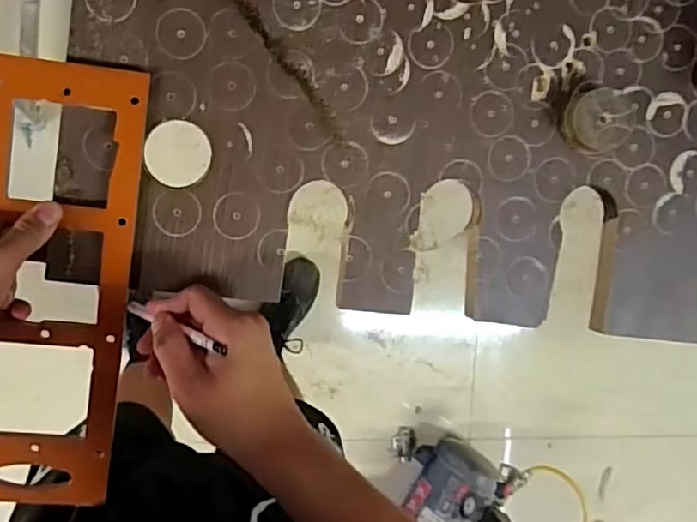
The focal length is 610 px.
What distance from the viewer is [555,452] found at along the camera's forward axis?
1.653 metres

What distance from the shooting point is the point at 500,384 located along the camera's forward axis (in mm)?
1619

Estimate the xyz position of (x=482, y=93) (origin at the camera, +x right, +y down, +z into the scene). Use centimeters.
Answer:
(10.0, -12.9, 47.7)

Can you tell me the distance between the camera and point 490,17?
1.537 feet

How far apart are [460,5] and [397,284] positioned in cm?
21.5

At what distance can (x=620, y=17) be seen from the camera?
49.4 cm

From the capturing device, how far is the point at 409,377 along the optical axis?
1.541 metres

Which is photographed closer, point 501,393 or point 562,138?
point 562,138

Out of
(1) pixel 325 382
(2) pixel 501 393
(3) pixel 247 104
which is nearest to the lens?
(3) pixel 247 104

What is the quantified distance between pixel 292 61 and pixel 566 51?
8.47 inches

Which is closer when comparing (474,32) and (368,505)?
(368,505)

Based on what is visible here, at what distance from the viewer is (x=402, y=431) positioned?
4.929ft

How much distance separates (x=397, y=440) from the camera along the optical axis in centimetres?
149.4

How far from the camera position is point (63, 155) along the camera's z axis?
409mm

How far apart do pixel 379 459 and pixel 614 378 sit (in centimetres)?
65.5

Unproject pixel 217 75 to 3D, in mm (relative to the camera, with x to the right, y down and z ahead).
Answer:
(-95, -134, 425)

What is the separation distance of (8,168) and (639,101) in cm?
48.4

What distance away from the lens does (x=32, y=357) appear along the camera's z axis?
927 mm

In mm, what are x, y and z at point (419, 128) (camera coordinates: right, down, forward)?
(52, -102, 470)

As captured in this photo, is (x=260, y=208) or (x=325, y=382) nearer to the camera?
(x=260, y=208)

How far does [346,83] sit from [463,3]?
10.7 centimetres

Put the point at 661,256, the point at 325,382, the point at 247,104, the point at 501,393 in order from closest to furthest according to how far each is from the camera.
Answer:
the point at 247,104 → the point at 661,256 → the point at 325,382 → the point at 501,393

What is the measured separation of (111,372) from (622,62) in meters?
0.458
